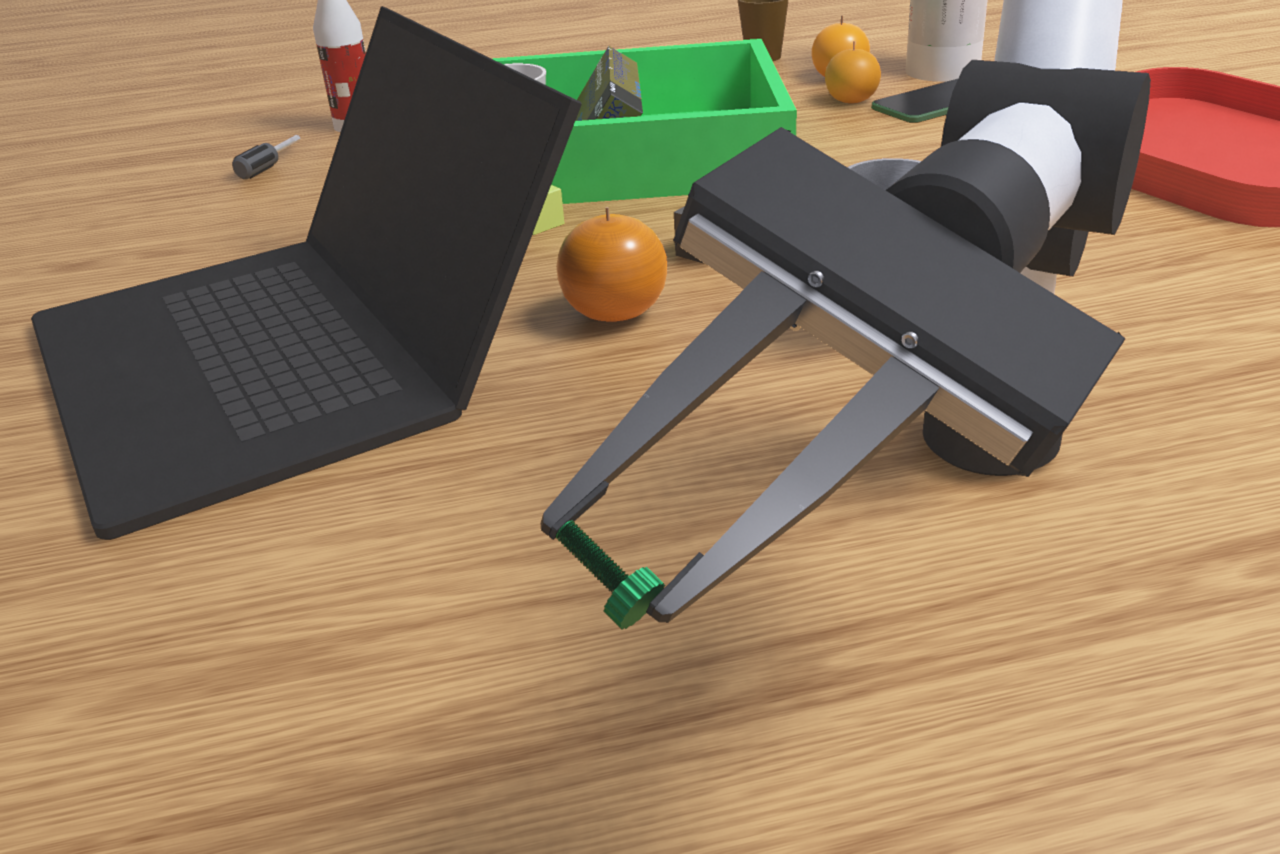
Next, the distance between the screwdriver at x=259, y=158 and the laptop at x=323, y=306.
about 38.4 centimeters
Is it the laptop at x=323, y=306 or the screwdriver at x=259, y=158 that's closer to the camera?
the laptop
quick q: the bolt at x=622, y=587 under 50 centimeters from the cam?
yes
